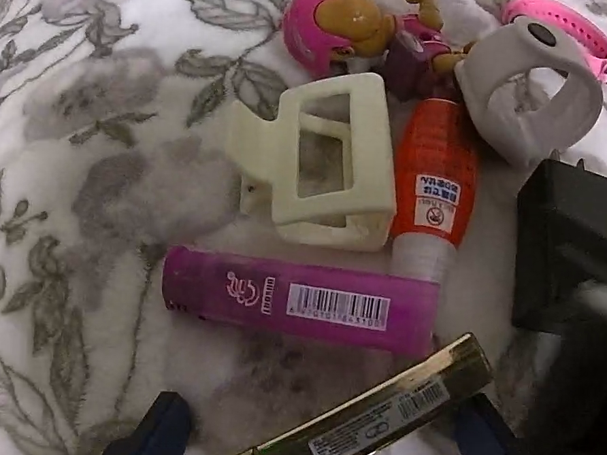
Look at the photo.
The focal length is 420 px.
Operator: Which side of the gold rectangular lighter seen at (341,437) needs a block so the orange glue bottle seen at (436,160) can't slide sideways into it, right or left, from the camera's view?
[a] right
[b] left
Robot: a
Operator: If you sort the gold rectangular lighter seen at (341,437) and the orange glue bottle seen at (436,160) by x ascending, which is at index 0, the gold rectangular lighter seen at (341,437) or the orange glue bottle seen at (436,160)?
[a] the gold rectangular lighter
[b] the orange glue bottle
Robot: a
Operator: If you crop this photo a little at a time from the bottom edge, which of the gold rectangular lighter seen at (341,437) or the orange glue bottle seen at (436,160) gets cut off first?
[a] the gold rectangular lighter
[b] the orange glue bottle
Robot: a
